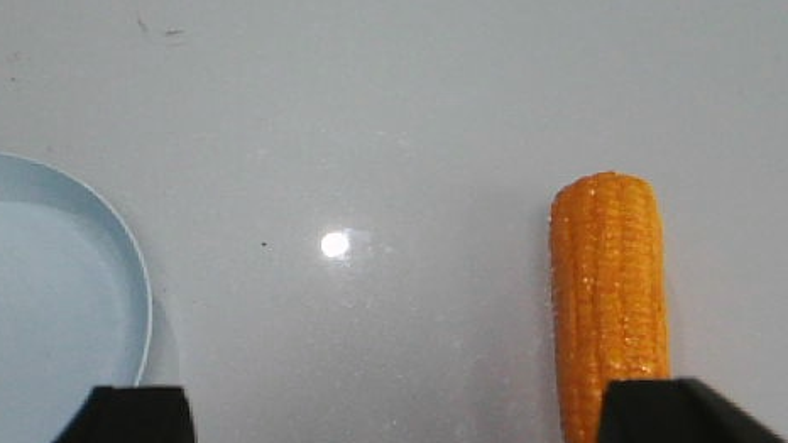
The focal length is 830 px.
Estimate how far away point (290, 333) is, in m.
0.365
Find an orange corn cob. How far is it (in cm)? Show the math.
Position in the image: (606, 222)
Edges: (557, 338), (666, 333)
Size in pixels = √((666 − 557)² + (338 − 333)²) = 109 px
Actual size ≈ 3.9 cm
Depth = focal length × actual size ÷ size in pixels = 830 × 3.9 ÷ 109 = 29.7 cm
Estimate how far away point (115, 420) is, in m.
0.102
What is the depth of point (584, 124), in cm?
40.7
